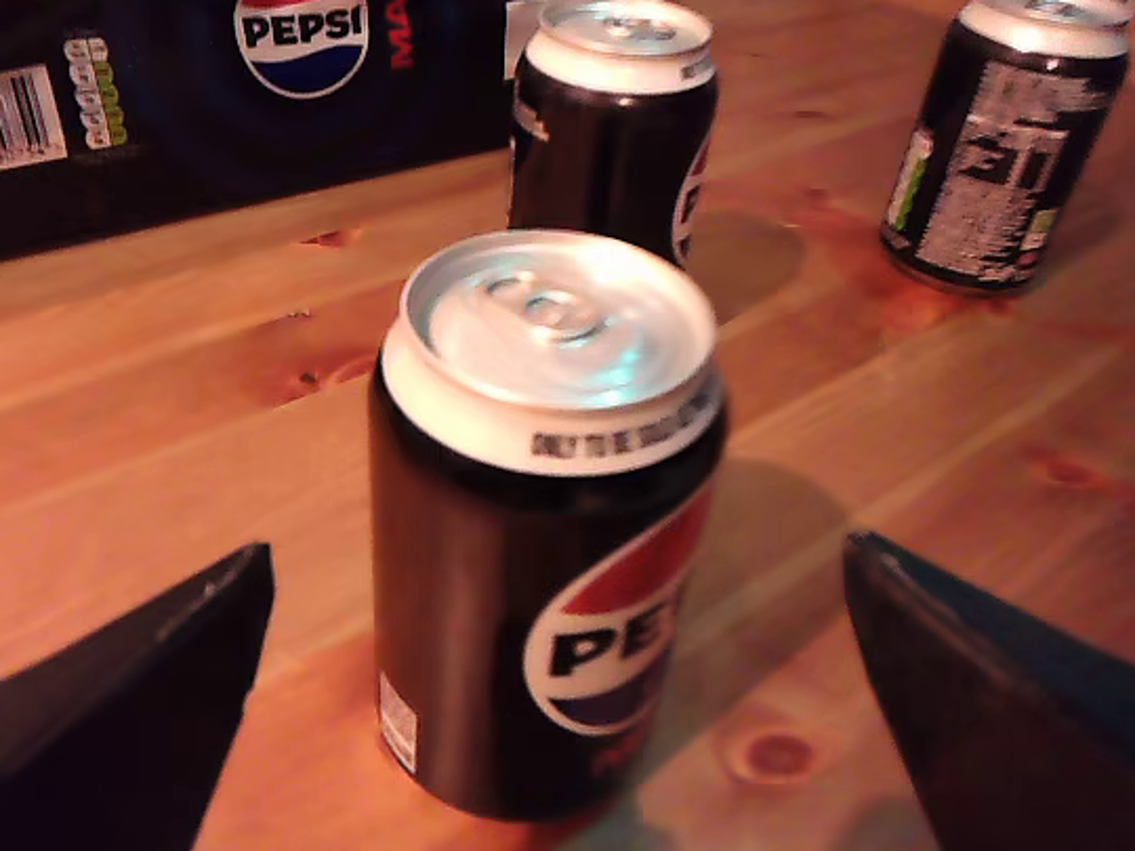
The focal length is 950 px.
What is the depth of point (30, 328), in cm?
33.3
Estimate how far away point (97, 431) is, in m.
0.29
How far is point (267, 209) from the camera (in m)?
0.42
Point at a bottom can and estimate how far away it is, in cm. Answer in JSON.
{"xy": [547, 419], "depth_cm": 14.5}
